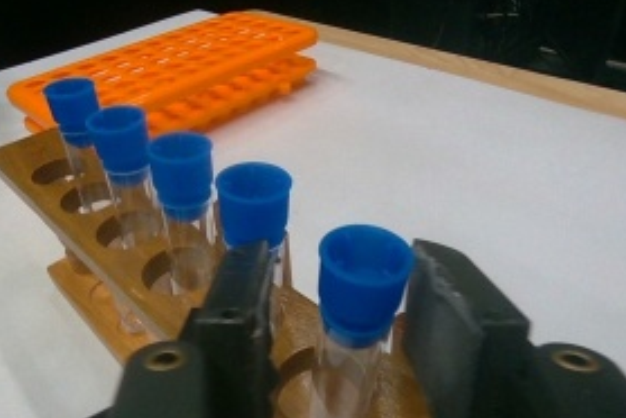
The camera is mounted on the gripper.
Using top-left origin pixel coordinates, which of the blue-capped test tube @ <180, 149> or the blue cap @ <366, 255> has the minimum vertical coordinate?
The blue-capped test tube.
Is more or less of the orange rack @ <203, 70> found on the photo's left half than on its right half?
More.
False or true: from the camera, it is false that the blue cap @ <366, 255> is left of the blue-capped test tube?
True.
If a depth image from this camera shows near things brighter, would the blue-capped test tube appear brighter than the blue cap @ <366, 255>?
No.
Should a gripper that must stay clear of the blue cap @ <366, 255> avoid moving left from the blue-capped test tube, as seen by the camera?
No.
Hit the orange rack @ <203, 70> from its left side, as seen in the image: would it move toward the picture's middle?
Yes.
